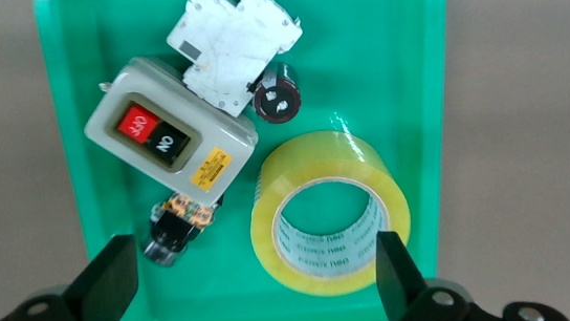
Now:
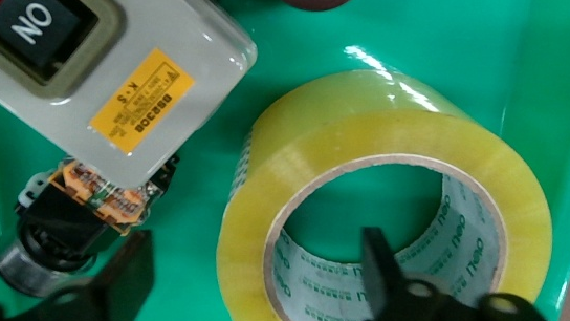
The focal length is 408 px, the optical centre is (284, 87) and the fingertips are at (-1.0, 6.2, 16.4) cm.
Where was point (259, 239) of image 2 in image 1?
[270, 223]
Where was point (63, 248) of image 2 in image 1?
[174, 240]
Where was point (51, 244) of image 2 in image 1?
[168, 239]
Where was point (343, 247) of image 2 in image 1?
[319, 226]
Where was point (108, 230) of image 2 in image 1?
[194, 229]
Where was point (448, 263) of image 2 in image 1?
[370, 231]
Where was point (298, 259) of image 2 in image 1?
[294, 235]
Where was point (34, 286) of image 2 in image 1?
[161, 260]
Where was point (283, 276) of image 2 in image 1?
[285, 243]
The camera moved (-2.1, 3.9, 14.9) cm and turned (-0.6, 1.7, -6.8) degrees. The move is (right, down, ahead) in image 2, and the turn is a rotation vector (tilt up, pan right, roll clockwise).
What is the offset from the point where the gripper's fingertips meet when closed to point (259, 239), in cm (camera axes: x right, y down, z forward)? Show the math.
Match in image 1: (270, 223)
Lens distortion: small
Without the rotation = (270, 223) rotated by (0.6, -1.7, 6.8) degrees = (242, 215)
Disparity in y = 215 − 239 = -24 px
Pixels from centre = 215 − 87 = 128 px
Depth = (focal length × move down − pixels from centre × move ahead) / disparity = (408 × 3.9 − 128 × 14.9) / (-24) = (1591.2 − 1907.2) / (-24) = -316 / (-24) = 13.2 cm
Right of the camera = (x − centre x) × depth / focal length = (259 − 284) × 13.2 / 408 = -0.8 cm
Down from the camera = (y − centre y) × depth / focal length = (239 − 87) × 13.2 / 408 = 4.9 cm
Offset = (right, down, depth) − fingertips = (-0.8, 4.9, 13.2) − (-1.0, 6.2, 16.4) = (0.2, -1.3, -3.2) cm
If I closed now, would that point be between the fingertips? maybe
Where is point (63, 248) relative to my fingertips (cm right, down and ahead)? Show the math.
Match in image 1: (174, 240)
Lens distortion: small
Without the rotation = (174, 240) rotated by (0.6, -1.7, 6.8) degrees = (144, 222)
Disparity in x = 144 − 63 = 81 px
Pixels from centre = 144 − 284 = -140 px
Depth = (focal length × move right − pixels from centre × move ahead) / disparity = (408 × (-2.1) − (-140) × 14.9) / 81 = (-856.8 − (-2086)) / 81 = 1229.2 / 81 = 15.2 cm
Right of the camera = (x − centre x) × depth / focal length = (63 − 284) × 15.2 / 408 = -8.2 cm
Down from the camera = (y − centre y) × depth / focal length = (248 − 87) × 15.2 / 408 = 6.0 cm
Offset = (right, down, depth) − fingertips = (-8.2, 6.0, 15.2) − (-1.0, 6.2, 16.4) = (-7.2, -0.2, -1.2) cm
If I closed now, would that point be between the fingertips? no
